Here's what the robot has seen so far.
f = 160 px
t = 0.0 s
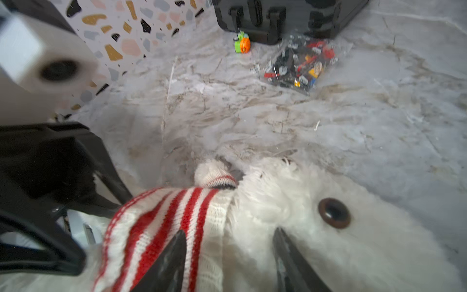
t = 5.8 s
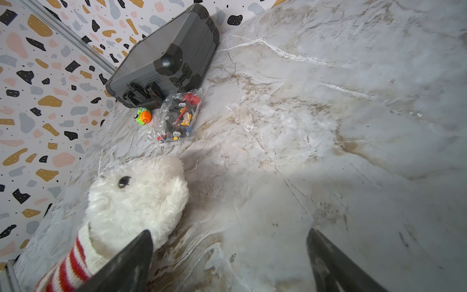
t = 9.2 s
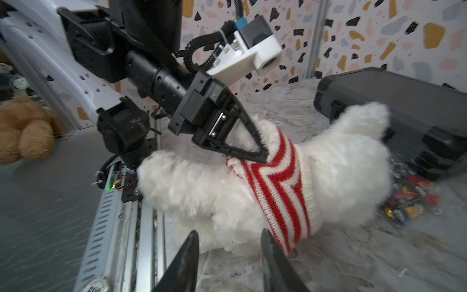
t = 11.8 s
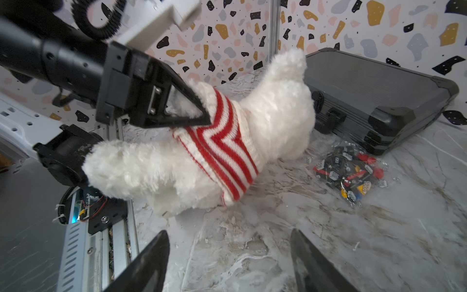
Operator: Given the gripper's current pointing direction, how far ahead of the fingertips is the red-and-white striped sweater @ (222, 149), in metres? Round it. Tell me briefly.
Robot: 0.10 m forward.
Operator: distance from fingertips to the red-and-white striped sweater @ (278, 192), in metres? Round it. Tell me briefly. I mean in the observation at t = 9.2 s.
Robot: About 0.08 m.
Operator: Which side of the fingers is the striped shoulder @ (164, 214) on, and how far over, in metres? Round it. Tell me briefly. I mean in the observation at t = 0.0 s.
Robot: 0.05 m left, more or less.
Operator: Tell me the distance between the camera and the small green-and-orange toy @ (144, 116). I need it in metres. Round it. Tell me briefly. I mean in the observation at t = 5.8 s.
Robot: Close to 0.44 m.
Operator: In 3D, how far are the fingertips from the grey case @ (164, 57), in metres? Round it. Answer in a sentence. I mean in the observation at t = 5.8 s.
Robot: It's 0.35 m.
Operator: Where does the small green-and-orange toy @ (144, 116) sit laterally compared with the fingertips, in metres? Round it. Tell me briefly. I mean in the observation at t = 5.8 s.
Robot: Looks like 0.23 m left.
